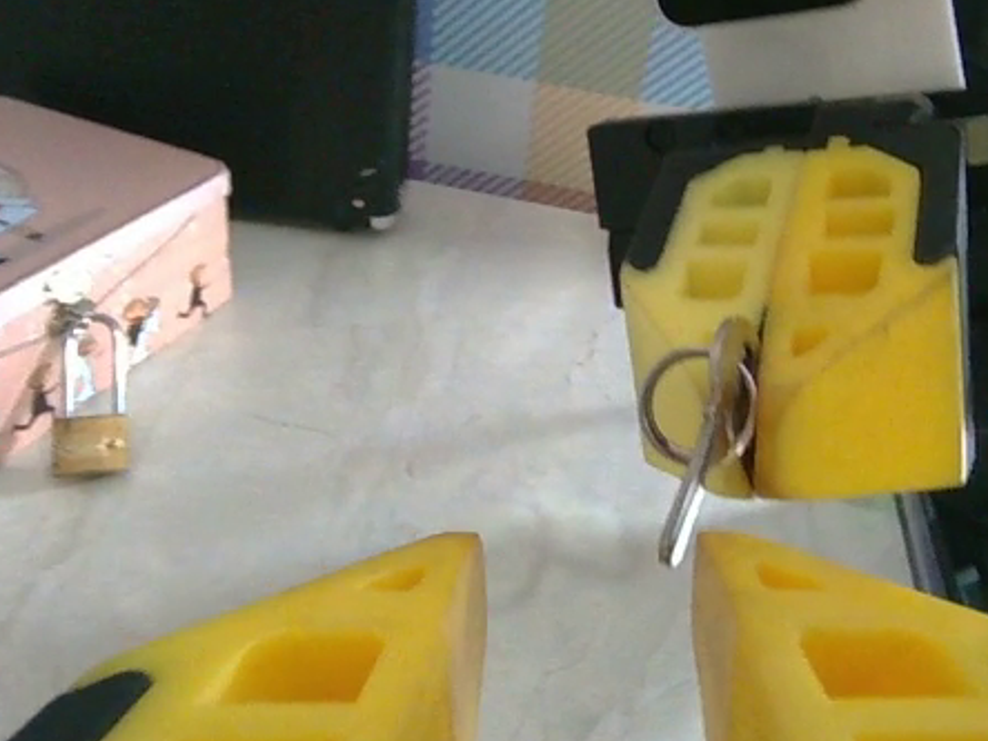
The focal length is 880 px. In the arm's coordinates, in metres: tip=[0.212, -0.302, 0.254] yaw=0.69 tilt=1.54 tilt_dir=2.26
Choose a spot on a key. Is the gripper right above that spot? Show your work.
Key: at (699, 461)
Going straight down, the gripper lands: below the image
Error right in the image ≈ 0.015 m
Error up in the image ≈ 0.023 m
Image right, in the arm's axes = (cos(yaw), sin(yaw)) = (cos(0.69), sin(0.69)) = (0.771, 0.637)
Image up, in the arm's axes = (-sin(yaw), cos(yaw)) = (-0.637, 0.771)
Move = error right × image right + error up × image up = 0.015 × (0.771, 0.637) + 0.023 × (-0.637, 0.771) = (-0.003, 0.027) m
Goal = tip + move = (0.212, -0.302) + (-0.003, 0.027) = (0.209, -0.275) m
Length of the move = √((-0.003)² + 0.027²) = 0.027 m
Lined up (within 0.02 m)? 0.027 ≥ 0.02, so no
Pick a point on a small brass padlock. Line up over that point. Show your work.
Small brass padlock: at (90, 401)
Going straight down, the gripper lands: below the image
Error right in the image ≈ -0.223 m
Error up in the image ≈ 0.284 m
Image right, in the arm's axes = (cos(yaw), sin(yaw)) = (cos(0.69), sin(0.69)) = (0.771, 0.637)
Image up, in the arm's axes = (-sin(yaw), cos(yaw)) = (-0.637, 0.771)
Move = error right × image right + error up × image up = -0.223 × (0.771, 0.637) + 0.284 × (-0.637, 0.771) = (-0.353, 0.077) m
Goal = tip + move = (0.212, -0.302) + (-0.353, 0.077) = (-0.141, -0.225) m
Length of the move = √((-0.353)² + 0.077²) = 0.361 m
Lined up before the move (within 0.02 m)? 0.361 ≥ 0.02, so no
